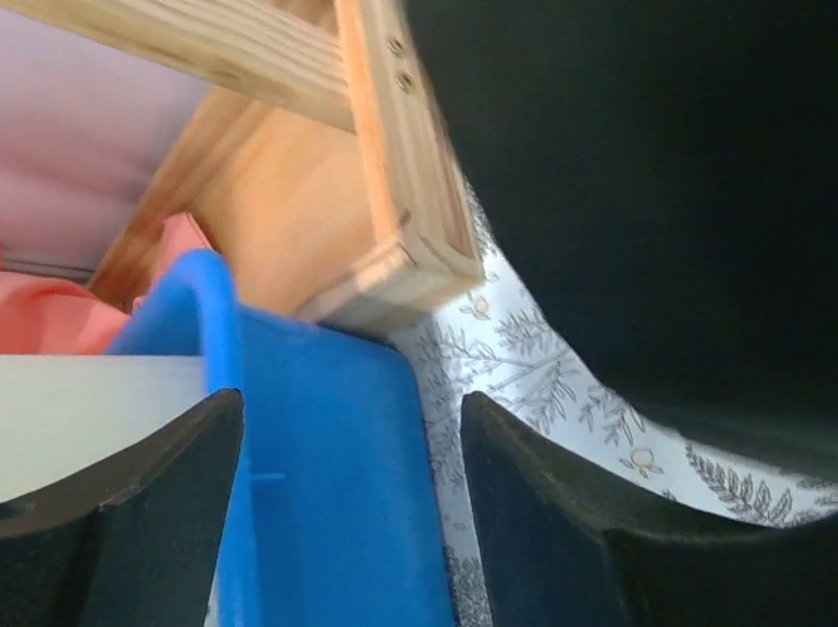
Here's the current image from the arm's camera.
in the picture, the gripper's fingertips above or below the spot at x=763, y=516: above
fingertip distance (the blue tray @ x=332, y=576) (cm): 9.8
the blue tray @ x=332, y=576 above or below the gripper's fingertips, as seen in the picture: below
